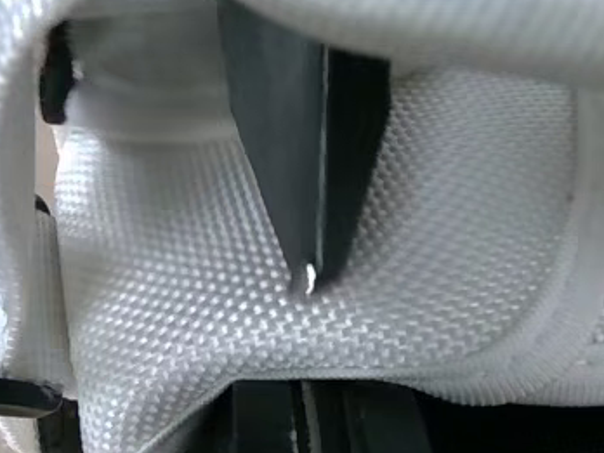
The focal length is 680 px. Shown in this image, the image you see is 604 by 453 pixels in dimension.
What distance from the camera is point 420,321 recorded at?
7.0cm

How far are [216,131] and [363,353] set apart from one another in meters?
0.037

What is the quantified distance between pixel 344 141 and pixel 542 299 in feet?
0.092

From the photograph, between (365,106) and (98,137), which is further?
(98,137)

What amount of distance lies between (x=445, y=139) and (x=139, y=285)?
0.039 metres

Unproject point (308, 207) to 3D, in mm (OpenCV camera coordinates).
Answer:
(0, -2, 69)

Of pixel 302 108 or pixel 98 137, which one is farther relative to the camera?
pixel 98 137

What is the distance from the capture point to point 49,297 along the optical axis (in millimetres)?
85

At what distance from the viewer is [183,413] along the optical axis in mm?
72

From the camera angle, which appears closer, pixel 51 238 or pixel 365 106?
pixel 365 106

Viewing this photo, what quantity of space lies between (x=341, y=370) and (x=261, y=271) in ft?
0.047

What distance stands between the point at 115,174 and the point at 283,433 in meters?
0.046

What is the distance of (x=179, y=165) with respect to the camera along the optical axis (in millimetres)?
90

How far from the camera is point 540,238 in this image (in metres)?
0.077

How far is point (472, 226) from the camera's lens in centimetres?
7.5

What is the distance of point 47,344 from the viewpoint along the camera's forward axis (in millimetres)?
84

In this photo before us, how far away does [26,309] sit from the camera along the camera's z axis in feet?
0.270

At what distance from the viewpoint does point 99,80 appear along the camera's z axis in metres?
0.087

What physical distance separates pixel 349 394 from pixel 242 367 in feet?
0.038

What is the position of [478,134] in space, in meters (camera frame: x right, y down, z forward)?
(0.020, -0.010, 0.081)

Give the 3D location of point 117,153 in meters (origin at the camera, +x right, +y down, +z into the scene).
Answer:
(-0.025, -0.010, 0.093)
